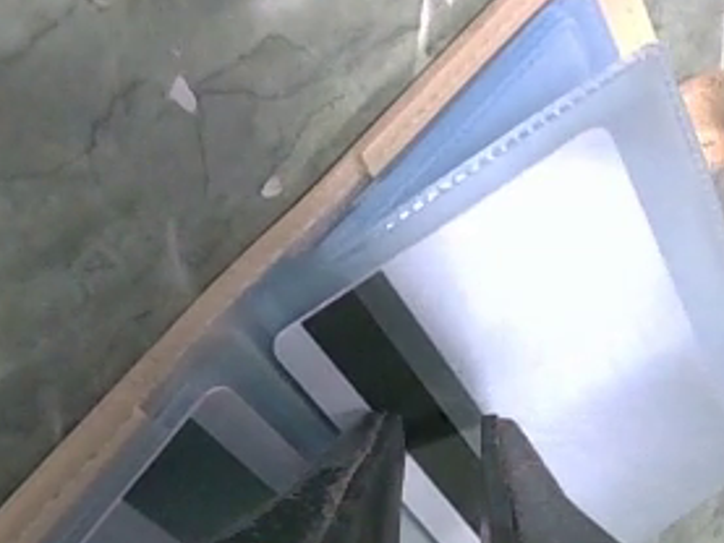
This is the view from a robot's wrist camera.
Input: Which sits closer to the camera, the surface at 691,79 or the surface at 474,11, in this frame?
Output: The surface at 474,11 is closest.
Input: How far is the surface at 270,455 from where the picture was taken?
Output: 0.142 m or so.
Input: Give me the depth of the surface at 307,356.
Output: I'd say 0.142 m.
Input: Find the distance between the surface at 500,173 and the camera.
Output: About 0.151 m.
